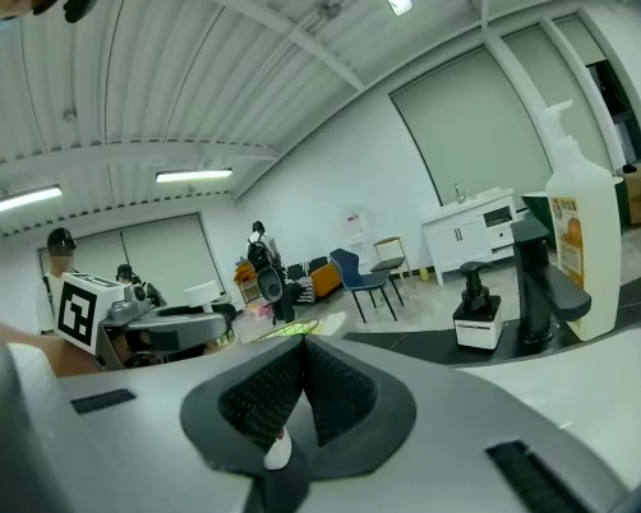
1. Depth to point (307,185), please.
332.2 cm
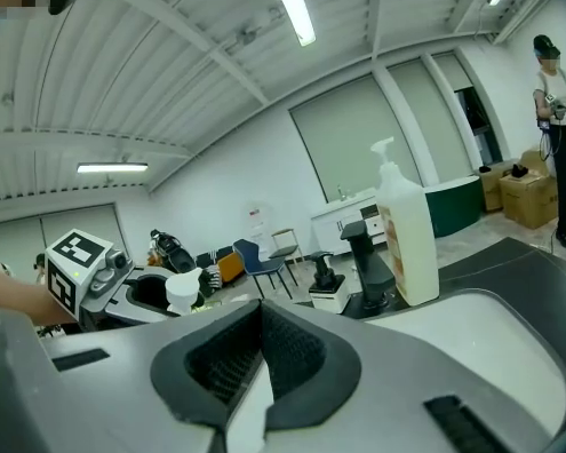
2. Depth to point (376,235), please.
217.8 cm
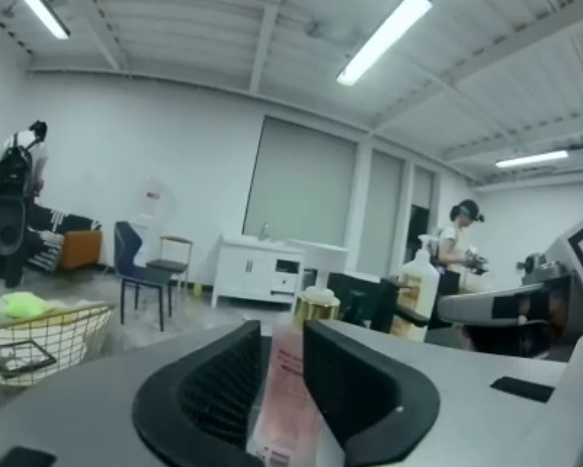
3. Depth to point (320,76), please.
237.2 cm
